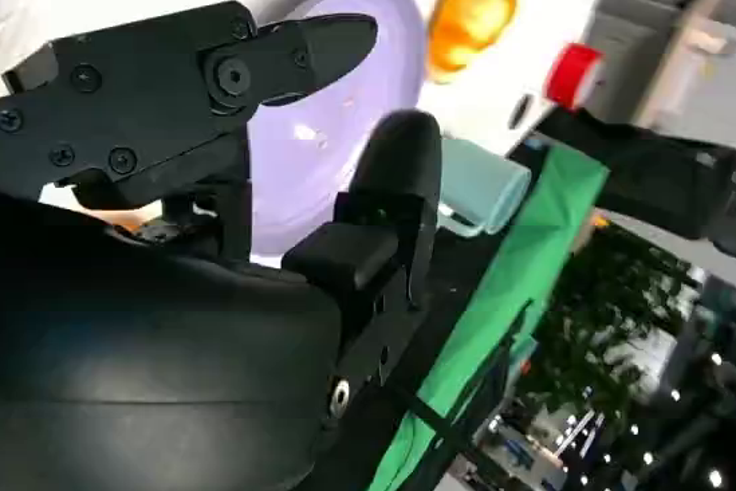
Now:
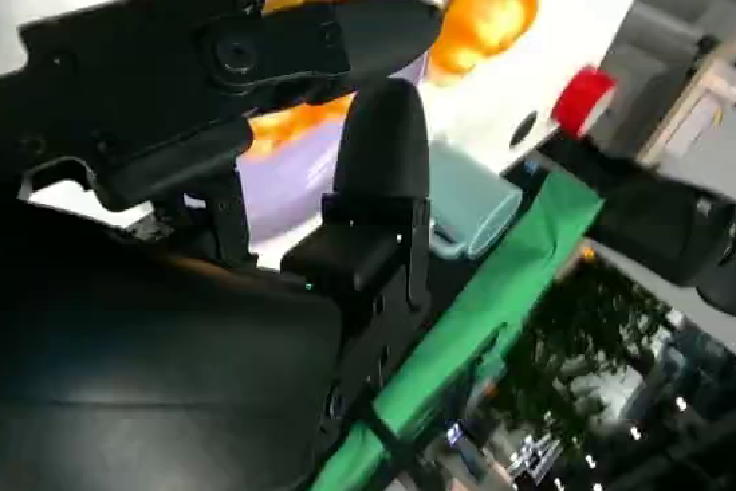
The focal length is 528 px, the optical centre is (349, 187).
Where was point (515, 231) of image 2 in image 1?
[527, 208]
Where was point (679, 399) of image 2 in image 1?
[714, 355]
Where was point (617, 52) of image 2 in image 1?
[599, 25]
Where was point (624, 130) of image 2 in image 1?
[616, 97]
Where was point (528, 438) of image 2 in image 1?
[571, 417]
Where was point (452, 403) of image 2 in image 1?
[492, 386]
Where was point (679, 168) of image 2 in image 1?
[674, 125]
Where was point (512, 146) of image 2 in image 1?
[511, 129]
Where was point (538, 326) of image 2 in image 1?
[562, 302]
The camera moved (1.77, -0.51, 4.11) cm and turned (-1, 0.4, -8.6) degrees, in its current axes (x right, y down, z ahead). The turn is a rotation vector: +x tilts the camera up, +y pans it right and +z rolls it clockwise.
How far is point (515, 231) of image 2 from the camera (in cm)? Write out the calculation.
Same point in image 1: (527, 208)
Lens distortion: small
Without the rotation = (527, 208) rotated by (1, -0.4, 8.6) degrees = (518, 225)
Parallax in y = 225 − 231 = -6 px, too small to triangulate
Estimated depth ≈ 101.2 cm
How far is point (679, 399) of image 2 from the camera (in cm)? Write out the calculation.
Same point in image 1: (714, 355)
Lens distortion: small
Without the rotation = (714, 355) rotated by (1, -0.4, 8.6) degrees = (678, 396)
Parallax in y = 396 − 399 = -3 px, too small to triangulate
Estimated depth ≈ 410.2 cm
